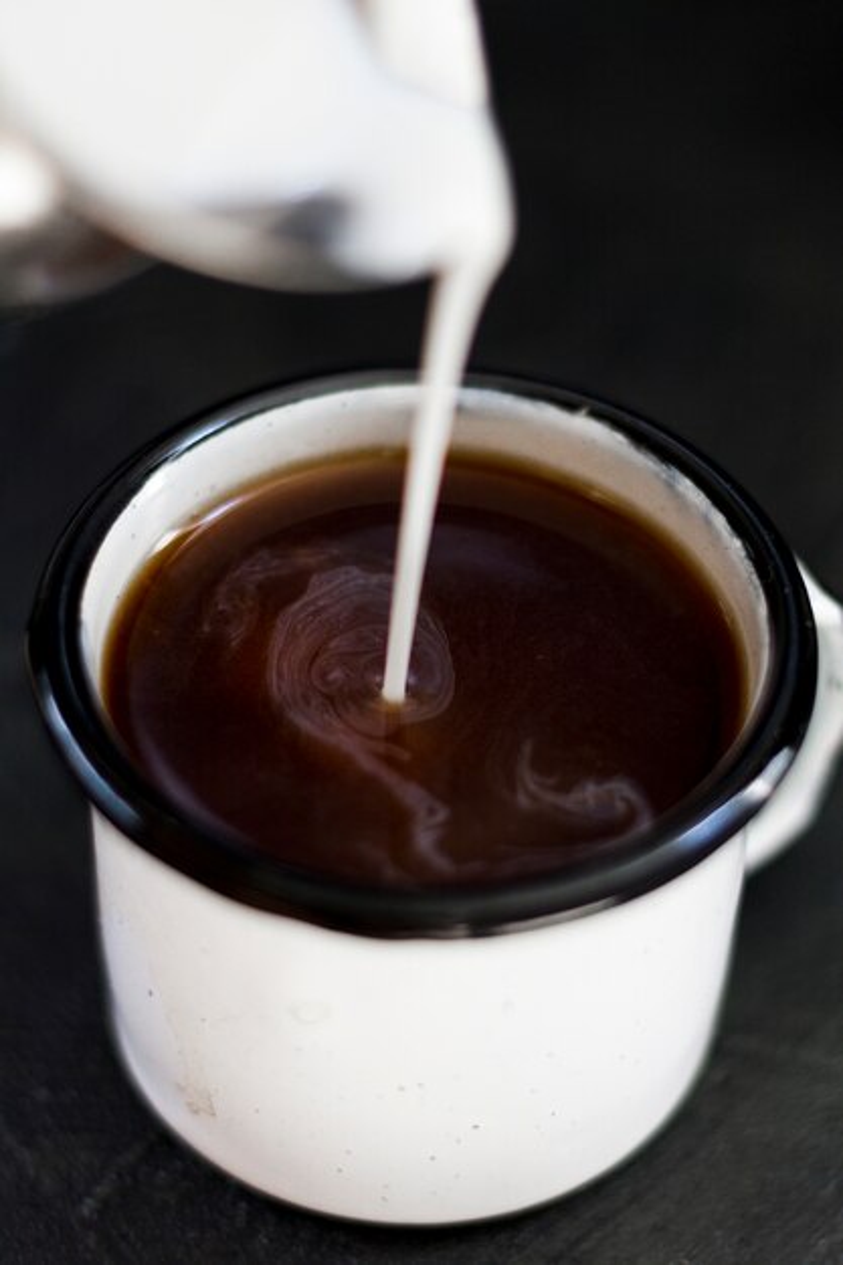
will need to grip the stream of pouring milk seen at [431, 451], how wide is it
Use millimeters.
4 mm

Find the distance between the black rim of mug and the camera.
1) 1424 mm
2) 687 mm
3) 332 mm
3) 332 mm

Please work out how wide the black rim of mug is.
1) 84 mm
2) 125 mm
1) 84 mm

